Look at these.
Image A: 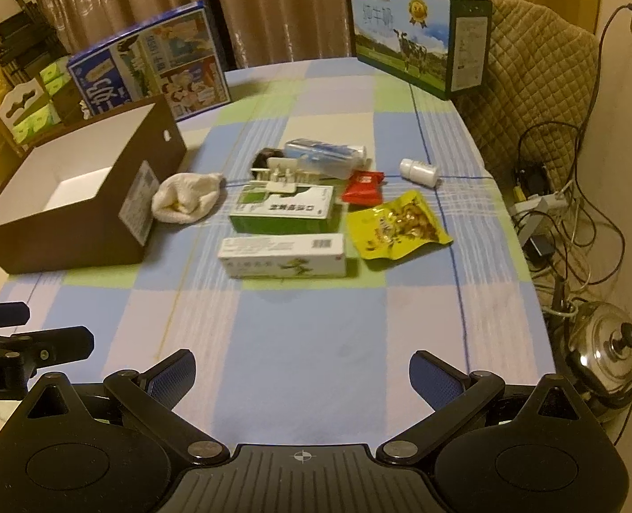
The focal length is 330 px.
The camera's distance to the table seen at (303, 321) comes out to 0.314 meters.
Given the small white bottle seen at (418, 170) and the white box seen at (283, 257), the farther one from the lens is the small white bottle.
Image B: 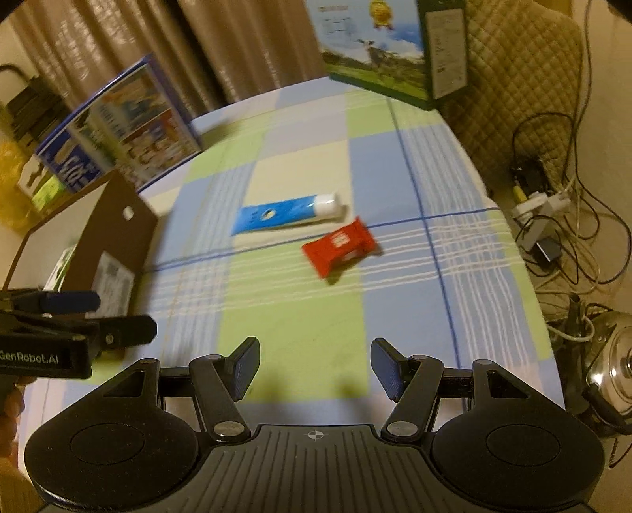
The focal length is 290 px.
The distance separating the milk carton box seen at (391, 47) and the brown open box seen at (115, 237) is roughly 0.490 meters.
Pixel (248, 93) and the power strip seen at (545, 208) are 1.502 meters apart.
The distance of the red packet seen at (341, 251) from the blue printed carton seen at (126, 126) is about 0.447 meters.
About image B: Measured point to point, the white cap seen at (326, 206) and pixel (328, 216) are 0.011 meters apart.
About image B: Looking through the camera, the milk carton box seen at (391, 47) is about 0.349 meters away.
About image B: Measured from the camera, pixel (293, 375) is 0.249 meters away.
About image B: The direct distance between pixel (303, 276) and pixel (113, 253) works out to 0.257 meters.
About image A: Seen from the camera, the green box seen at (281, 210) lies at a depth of 0.369 meters.
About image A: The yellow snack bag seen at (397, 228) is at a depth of 0.351 meters.
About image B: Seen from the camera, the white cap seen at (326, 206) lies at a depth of 0.310 meters.
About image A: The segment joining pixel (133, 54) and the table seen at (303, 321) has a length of 0.556 meters.
